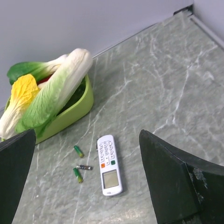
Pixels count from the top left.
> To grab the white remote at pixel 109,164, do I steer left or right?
right
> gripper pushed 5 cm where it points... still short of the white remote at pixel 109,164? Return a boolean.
true
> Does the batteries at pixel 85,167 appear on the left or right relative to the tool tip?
left
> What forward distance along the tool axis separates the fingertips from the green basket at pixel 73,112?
25.3 cm
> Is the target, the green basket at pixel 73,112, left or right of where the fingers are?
left
